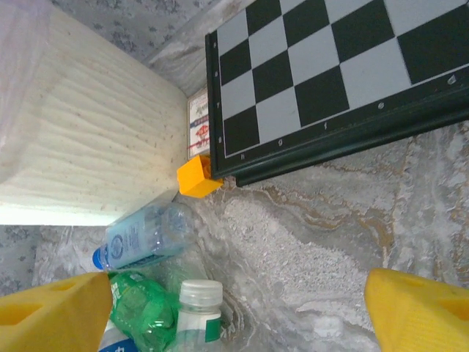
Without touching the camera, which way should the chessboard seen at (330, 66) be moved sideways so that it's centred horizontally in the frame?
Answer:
Left.
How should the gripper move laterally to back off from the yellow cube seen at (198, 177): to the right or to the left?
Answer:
Right.
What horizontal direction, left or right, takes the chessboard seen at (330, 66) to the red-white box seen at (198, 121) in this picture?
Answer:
Left.
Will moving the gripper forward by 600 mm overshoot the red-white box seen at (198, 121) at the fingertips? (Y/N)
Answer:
Y.
